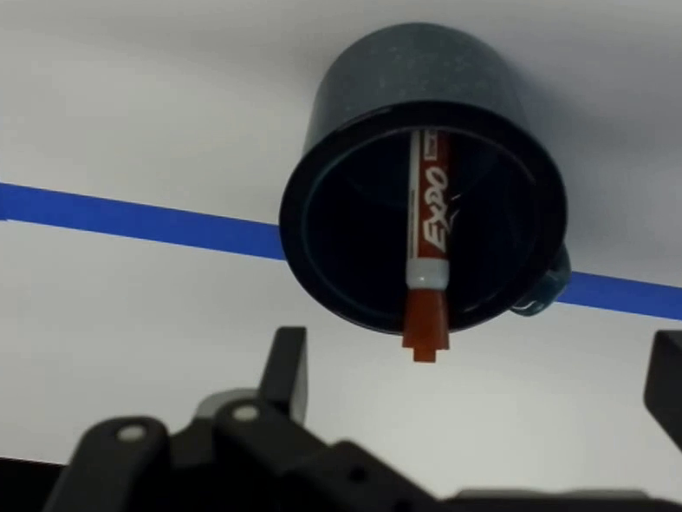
1. Which is nearest the camera out of the point at <146, 27> and the point at <300, 211>?
1) the point at <300, 211>
2) the point at <146, 27>
1
2. Tell me the distance from the camera to the point at <180, 29>.
1) 19.5 in
2) 11.2 in
3) 6.4 in
2
3. What depth does the camera see the point at <58, 443> at?
1) 55.5 in
2) 19.0 in
3) 38.8 in
4) 27.1 in
2
4. I want to know how far the point at <414, 138> is from the camera.
1) 91.3 in
2) 21.0 in
3) 10.0 in
4) 43.8 in
3
